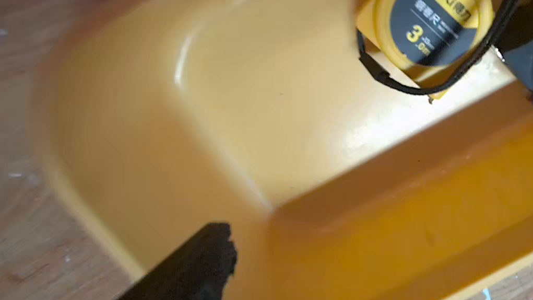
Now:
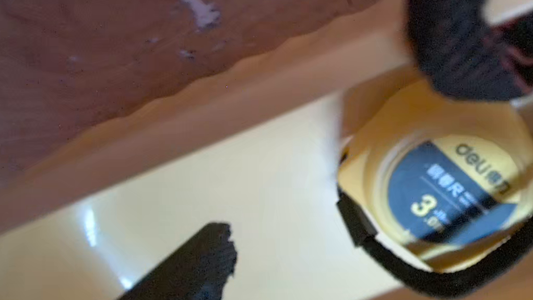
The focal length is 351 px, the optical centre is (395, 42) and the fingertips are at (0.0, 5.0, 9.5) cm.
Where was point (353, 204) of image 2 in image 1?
[370, 53]
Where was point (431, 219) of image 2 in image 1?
[420, 44]
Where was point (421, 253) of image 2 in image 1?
[418, 76]
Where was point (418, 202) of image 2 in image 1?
[410, 31]
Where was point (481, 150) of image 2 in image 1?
out of view
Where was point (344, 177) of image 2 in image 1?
[359, 19]
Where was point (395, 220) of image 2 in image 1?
[396, 47]
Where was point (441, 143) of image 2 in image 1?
out of view
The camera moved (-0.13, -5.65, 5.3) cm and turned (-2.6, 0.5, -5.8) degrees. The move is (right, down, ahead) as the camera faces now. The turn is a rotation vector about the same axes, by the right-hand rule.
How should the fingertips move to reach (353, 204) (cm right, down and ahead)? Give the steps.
In image 1: (370, 53)
Lens distortion: small
Without the rotation = (370, 53) rotated by (2.6, -0.5, 5.8) degrees = (367, 34)
Disparity in y = 34 - 204 = -170 px
Pixels from centre = 34 - 42 = -8 px
Depth = (focal length * move down - pixels from centre * move ahead) / disparity = (351 * (-5.65) - (-8) * 5.3) / (-170) = (-1983.15 - (-42.4)) / (-170) = -1940.75 / (-170) = 11.4 cm
Right of the camera: about -1.3 cm
Down from the camera: about 4.9 cm
Offset = (right, down, depth) - fingertips = (-1.3, 4.9, 11.4) - (0.0, 5.0, 9.5) = (-1.3, -0.1, 1.9) cm
Would closing now pinch that exact spot? no
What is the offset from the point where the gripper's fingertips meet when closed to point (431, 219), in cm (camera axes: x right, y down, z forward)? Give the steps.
In image 1: (420, 44)
Lens distortion: small
Without the rotation = (420, 44) rotated by (2.6, -0.5, 5.8) degrees = (417, 30)
Disparity in y = 30 - 219 = -189 px
Pixels from centre = 30 - 42 = -12 px
Depth = (focal length * move down - pixels from centre * move ahead) / disparity = (351 * (-5.65) - (-12) * 5.3) / (-189) = (-1983.15 - (-63.6)) / (-189) = -1919.55 / (-189) = 10.2 cm
Right of the camera: about 1.1 cm
Down from the camera: about 4.8 cm
Offset = (right, down, depth) - fingertips = (1.1, 4.8, 10.2) - (0.0, 5.0, 9.5) = (1.1, -0.2, 0.7) cm
Would closing now pinch that exact spot? maybe
